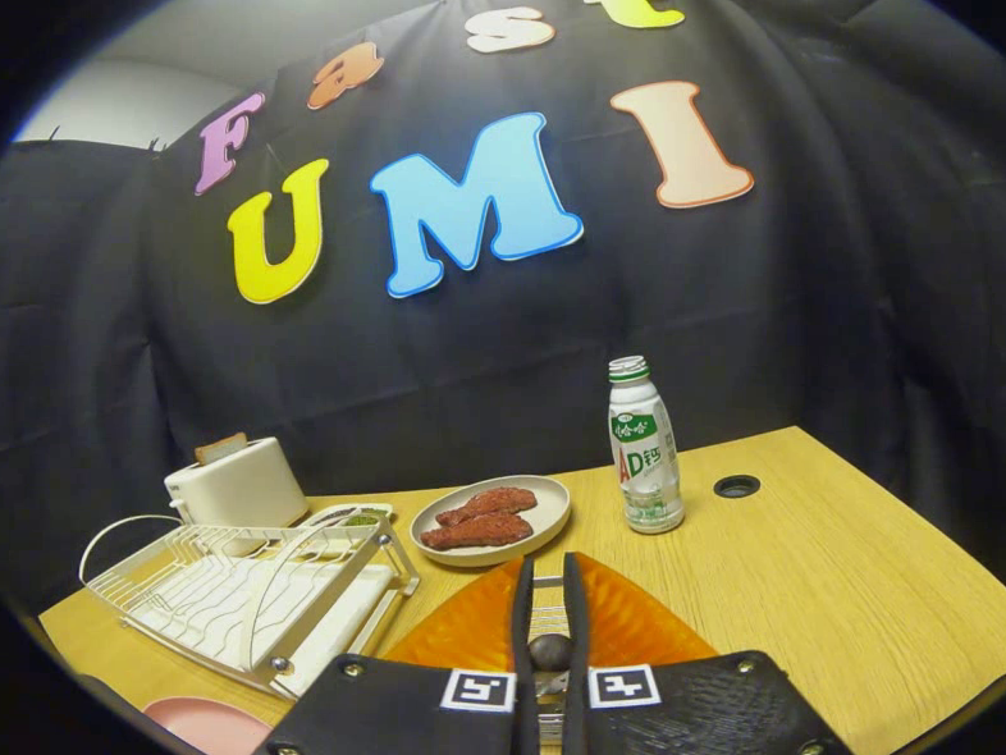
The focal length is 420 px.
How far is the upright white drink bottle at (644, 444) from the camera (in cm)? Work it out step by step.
Physical span ≈ 6.2 cm
Opposite edges: (610, 451), (673, 439)
Span in pixels = sqrt((673 - 610)^2 + (451 - 439)^2) = 64 px
Distance = focal length * physical span / span in pixels = 420 * 6.2 / 64 = 40.7 cm
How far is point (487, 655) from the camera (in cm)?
7.8
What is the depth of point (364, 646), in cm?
25.6
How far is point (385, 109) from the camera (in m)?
0.609
